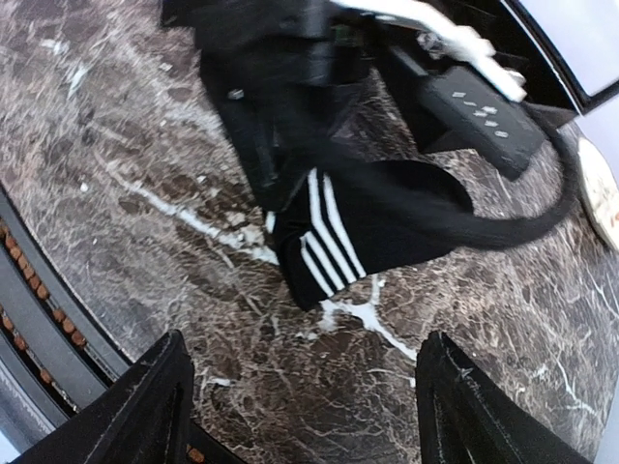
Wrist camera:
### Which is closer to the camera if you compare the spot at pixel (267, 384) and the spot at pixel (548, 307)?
The spot at pixel (267, 384)

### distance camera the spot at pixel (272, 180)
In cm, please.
16.2 cm

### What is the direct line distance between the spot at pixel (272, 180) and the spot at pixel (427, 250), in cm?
12.8 cm

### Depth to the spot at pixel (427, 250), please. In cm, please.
22.4 cm

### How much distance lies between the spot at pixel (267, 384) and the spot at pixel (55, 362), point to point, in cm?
11.5 cm

